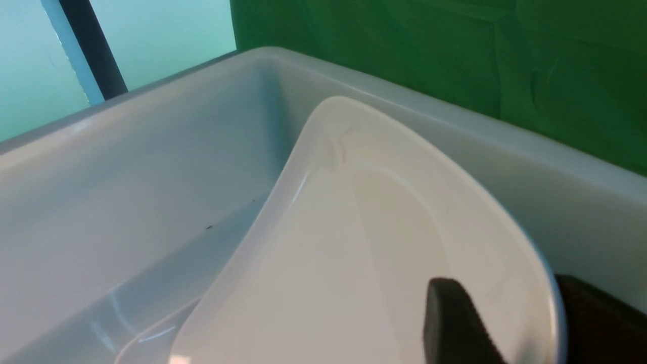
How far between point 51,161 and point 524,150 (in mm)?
330

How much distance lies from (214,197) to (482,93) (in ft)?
0.884

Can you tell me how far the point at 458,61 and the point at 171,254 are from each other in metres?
0.311

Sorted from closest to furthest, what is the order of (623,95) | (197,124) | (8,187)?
(623,95) → (8,187) → (197,124)

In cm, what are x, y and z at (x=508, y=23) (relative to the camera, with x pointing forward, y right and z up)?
(27.9, 10.6, 10.1)

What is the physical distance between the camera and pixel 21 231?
339 millimetres

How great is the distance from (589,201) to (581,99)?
0.196ft

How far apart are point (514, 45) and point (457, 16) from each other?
4.4 centimetres

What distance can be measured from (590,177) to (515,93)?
0.071 meters

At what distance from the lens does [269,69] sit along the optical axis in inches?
16.80

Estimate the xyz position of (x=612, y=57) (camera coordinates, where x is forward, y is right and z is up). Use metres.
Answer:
(0.246, 0.149, 0.071)

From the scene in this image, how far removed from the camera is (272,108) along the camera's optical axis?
44.5 centimetres

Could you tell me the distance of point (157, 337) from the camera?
1.226ft

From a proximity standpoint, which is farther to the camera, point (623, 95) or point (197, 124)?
point (197, 124)

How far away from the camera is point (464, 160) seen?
1.040 ft

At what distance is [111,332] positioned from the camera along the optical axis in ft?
1.248

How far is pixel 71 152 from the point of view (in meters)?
0.345

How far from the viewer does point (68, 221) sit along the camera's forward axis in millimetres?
362

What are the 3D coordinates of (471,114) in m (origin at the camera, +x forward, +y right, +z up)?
(0.323, 0.097, 0.053)

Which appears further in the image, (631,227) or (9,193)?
(9,193)

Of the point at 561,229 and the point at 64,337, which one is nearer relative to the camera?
the point at 561,229

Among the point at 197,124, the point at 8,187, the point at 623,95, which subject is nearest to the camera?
the point at 623,95

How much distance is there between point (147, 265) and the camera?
1.405ft
